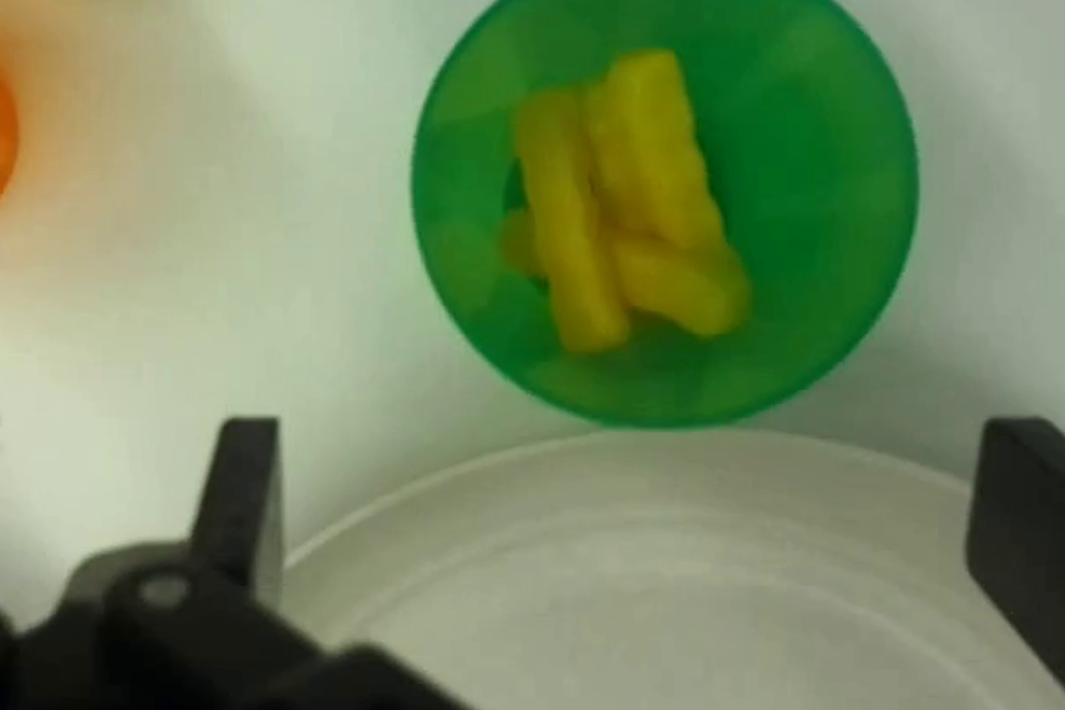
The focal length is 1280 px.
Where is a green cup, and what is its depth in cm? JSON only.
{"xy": [791, 84], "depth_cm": 21.4}
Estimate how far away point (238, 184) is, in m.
0.28
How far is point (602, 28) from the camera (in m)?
0.22
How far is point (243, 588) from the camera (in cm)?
12.0
